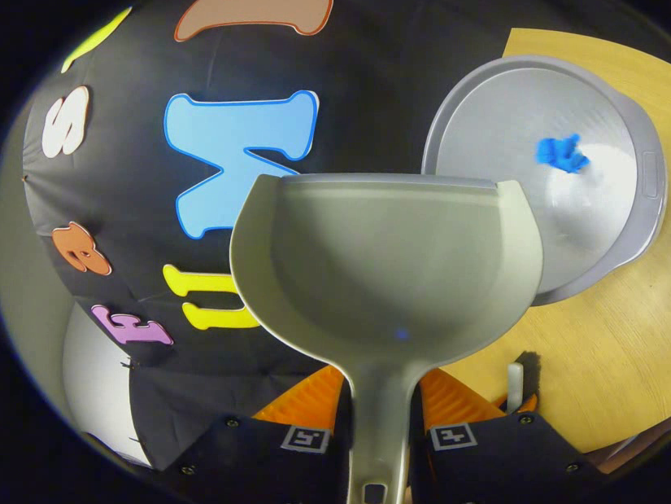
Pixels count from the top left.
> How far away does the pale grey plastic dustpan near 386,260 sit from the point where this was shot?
approximately 169 mm
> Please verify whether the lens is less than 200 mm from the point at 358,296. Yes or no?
yes
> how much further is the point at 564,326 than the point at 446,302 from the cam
approximately 73 mm
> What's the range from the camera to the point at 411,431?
approximately 74 mm
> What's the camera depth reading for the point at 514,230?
approximately 142 mm
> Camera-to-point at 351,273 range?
approximately 173 mm
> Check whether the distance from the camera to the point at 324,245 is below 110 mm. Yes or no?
no
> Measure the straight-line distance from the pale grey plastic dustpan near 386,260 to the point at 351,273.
approximately 25 mm
